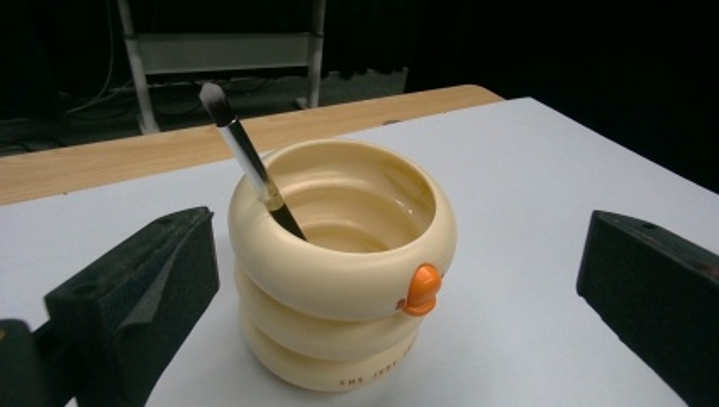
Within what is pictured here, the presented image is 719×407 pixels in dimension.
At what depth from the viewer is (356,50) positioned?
7.189 feet

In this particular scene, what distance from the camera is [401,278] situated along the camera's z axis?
136mm

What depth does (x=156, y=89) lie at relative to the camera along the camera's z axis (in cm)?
182.4

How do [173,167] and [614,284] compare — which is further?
[173,167]

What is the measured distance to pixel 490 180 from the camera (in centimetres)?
36.8

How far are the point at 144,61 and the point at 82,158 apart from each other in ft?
4.092

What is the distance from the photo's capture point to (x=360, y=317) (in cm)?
14.1

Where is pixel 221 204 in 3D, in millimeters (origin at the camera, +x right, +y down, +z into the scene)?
(-107, 0, 283)

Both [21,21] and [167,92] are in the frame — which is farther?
[167,92]

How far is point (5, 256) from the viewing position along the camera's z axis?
0.721 ft

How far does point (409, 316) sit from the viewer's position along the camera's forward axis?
16.1cm

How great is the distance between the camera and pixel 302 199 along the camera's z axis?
0.204 m

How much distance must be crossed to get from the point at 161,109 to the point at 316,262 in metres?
1.867

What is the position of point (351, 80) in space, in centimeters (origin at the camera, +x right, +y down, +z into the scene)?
(-5.0, -76.5, 227.8)

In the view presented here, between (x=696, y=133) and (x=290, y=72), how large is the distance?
1.732m

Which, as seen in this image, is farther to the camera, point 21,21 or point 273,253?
point 21,21

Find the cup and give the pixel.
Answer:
[339, 272]

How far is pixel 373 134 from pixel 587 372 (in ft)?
0.918
